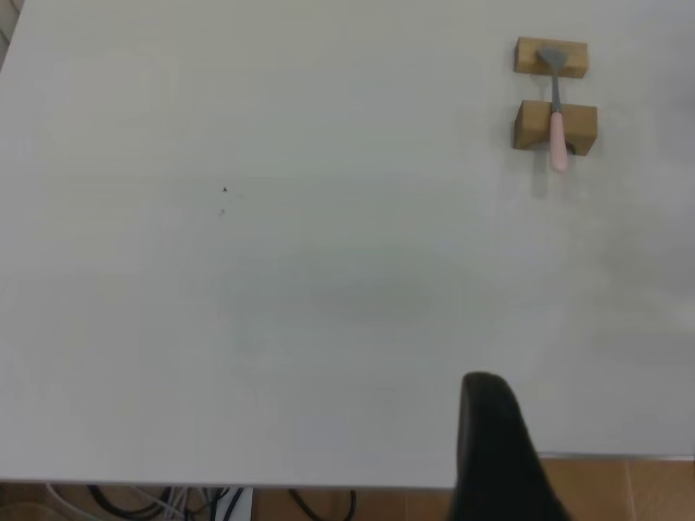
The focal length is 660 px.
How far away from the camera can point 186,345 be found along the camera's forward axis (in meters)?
0.49

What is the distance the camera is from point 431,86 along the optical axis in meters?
0.60

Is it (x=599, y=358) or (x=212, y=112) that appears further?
(x=212, y=112)

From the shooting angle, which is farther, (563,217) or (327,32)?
(327,32)

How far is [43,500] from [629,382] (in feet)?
4.37

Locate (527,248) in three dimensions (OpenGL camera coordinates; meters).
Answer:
(0.136, 0.016, -0.527)

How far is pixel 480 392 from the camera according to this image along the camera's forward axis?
0.372 feet

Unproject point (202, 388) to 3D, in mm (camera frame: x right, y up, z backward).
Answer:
(-110, -86, -480)

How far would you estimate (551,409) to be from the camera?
47.2 cm

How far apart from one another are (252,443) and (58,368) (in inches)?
6.07

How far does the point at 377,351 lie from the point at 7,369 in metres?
0.27

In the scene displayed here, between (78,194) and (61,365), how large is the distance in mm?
146

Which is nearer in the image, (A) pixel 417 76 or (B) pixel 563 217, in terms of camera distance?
(B) pixel 563 217

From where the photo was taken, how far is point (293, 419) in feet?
1.54

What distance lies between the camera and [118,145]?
22.53 inches

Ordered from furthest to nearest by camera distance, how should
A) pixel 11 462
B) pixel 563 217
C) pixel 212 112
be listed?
pixel 212 112, pixel 563 217, pixel 11 462

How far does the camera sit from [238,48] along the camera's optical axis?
61.9 centimetres

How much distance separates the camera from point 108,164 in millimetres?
564

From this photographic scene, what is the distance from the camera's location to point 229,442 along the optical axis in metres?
0.46

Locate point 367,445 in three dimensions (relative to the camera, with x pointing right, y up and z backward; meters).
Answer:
(0.009, -0.123, -0.462)

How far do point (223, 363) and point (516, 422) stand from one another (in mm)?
407

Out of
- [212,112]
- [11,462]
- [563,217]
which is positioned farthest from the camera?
[212,112]

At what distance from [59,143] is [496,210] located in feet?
1.23
